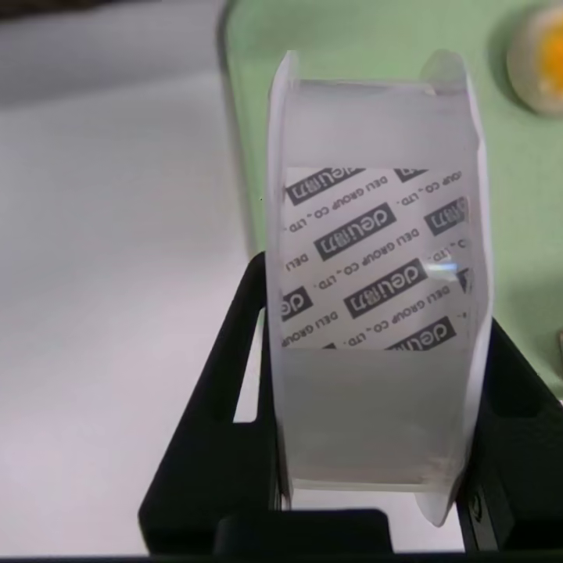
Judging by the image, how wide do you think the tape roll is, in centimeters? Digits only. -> 3.6
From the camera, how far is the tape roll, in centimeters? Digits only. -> 8.1
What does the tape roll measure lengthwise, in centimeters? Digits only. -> 7.6
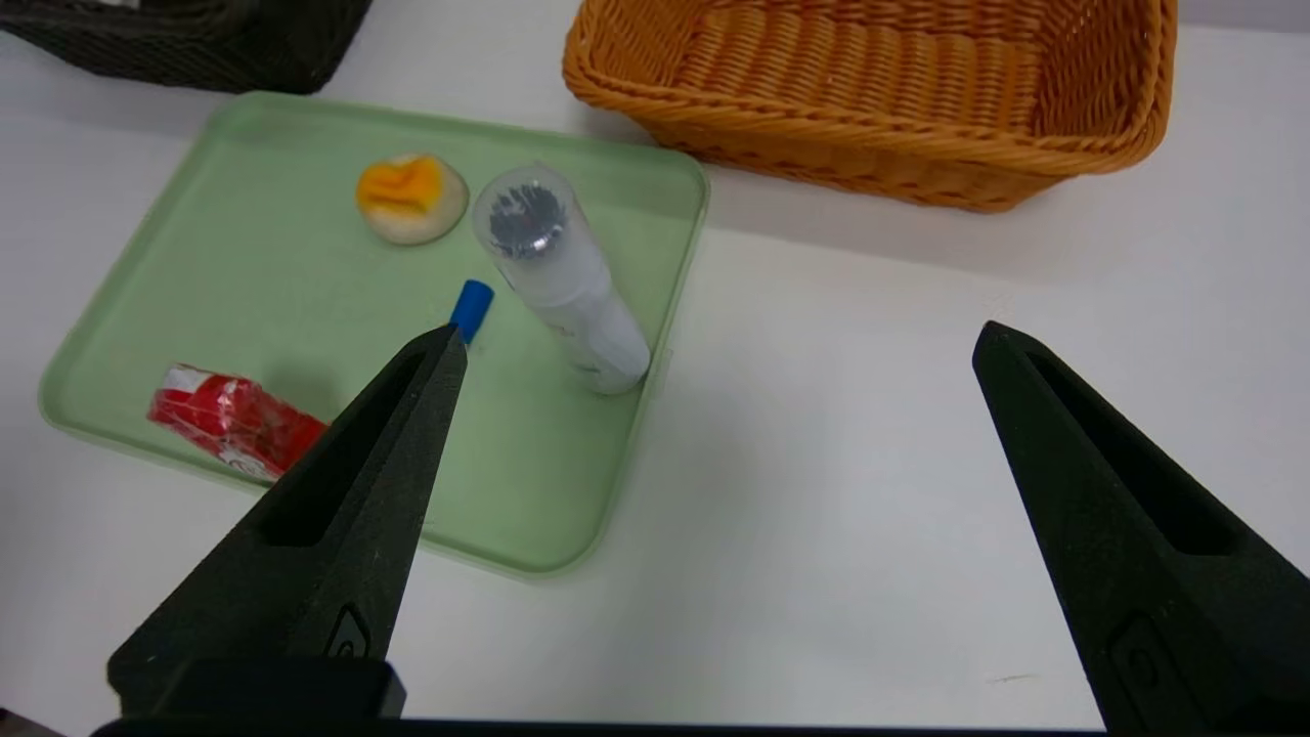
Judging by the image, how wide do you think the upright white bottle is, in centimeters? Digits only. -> 3.8
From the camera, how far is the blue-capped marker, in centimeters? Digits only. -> 39.1
